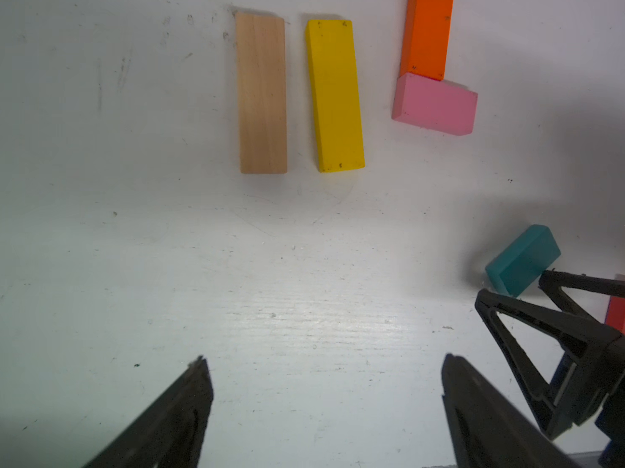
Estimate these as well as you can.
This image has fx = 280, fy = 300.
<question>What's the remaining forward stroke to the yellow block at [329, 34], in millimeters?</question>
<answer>Approx. 145 millimeters.</answer>
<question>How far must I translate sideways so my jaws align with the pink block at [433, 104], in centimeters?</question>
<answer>Right by 7.0 centimeters.</answer>
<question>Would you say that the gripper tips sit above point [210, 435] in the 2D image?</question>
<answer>Yes.</answer>
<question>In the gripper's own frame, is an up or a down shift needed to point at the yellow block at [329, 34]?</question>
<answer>Up.</answer>
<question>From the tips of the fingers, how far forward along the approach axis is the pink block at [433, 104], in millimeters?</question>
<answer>Approx. 145 millimeters.</answer>
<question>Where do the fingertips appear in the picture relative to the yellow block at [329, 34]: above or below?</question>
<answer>Below.</answer>
